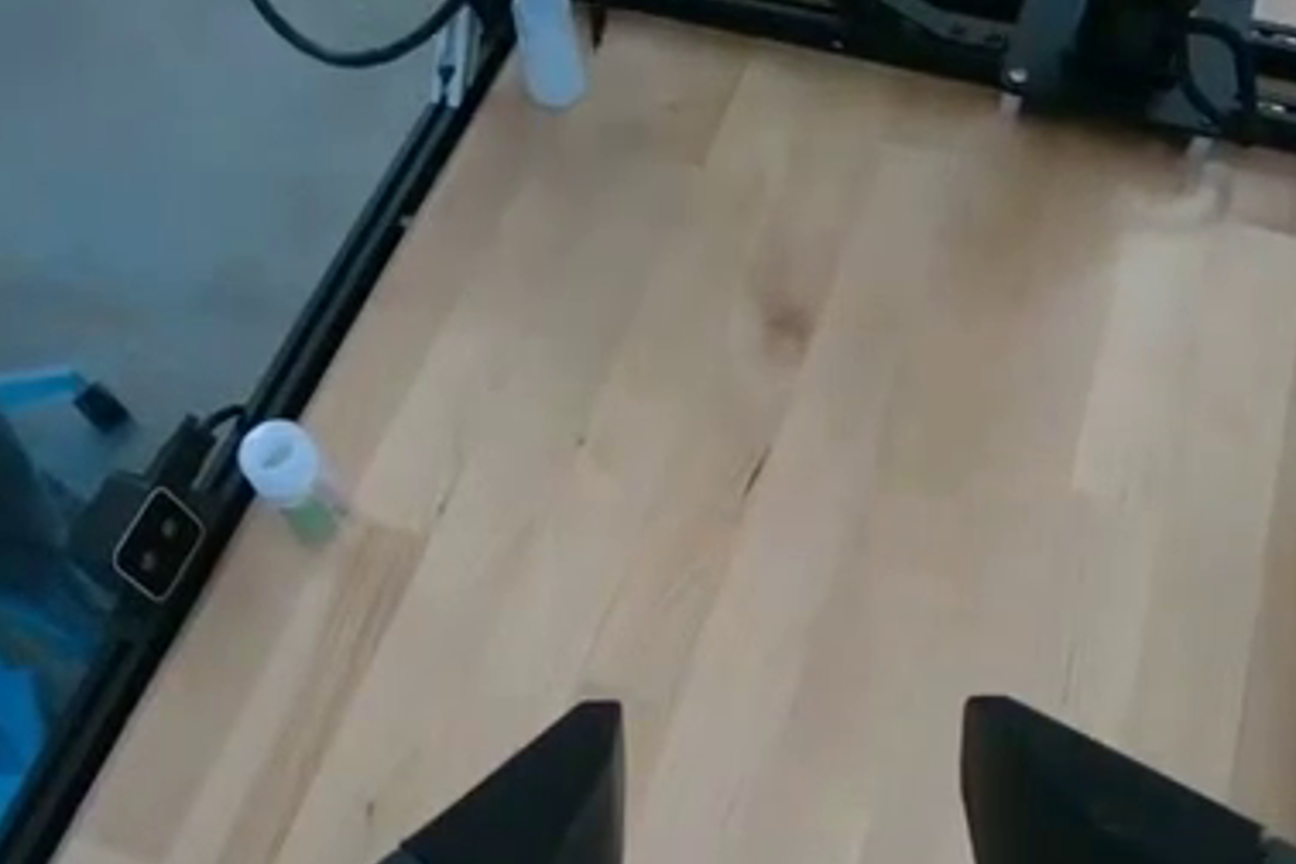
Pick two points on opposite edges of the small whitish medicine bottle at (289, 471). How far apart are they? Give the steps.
Physical size ≈ 5.7 cm
Endpoints: (250, 432), (337, 519)
Size in pixels = √((337 - 250)² + (519 - 432)²) = 123 px
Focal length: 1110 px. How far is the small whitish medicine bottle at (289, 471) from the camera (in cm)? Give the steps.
Distance = focal length × physical size / size in pixels = 1110 × 5.7 / 123 = 51.4 cm
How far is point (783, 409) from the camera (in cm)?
56.2
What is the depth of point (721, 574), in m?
0.525
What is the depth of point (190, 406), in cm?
157.3
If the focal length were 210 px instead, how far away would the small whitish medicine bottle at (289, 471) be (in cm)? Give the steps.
Distance = focal length × physical size / size in pixels = 210 × 5.7 / 123 = 9.7 cm
